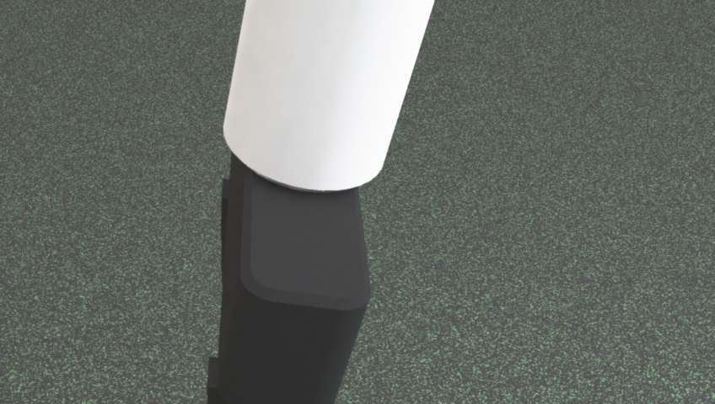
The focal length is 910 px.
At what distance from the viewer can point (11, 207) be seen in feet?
4.486

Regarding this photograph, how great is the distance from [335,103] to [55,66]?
2.079 meters

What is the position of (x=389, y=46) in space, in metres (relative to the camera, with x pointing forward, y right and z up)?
(0.203, 0.007, 0.035)

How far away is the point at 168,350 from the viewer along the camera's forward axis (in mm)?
1001

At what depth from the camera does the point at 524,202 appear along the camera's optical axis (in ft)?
4.557

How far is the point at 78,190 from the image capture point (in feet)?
4.691

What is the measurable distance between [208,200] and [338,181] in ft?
3.909

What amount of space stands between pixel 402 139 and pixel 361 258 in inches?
57.45

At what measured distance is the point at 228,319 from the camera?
210mm

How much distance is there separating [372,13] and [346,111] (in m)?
0.025

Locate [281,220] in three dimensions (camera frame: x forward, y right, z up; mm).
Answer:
(215, -18, -4)

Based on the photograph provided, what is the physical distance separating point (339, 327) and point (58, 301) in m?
0.973

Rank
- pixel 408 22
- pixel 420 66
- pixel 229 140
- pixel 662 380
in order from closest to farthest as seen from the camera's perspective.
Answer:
1. pixel 408 22
2. pixel 229 140
3. pixel 662 380
4. pixel 420 66

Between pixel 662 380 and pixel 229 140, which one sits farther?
pixel 662 380

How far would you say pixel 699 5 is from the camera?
2862 mm

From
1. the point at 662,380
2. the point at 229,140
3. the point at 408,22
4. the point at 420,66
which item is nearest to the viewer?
the point at 408,22

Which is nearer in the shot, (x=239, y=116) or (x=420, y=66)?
(x=239, y=116)

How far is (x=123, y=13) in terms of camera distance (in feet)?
8.933

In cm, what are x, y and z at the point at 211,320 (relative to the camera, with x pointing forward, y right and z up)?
(106.1, -17.1, -13.8)

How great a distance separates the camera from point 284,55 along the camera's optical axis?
20.3 centimetres

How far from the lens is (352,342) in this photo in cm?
20.8

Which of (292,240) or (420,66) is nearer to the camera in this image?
(292,240)

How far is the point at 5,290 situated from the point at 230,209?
96.0cm
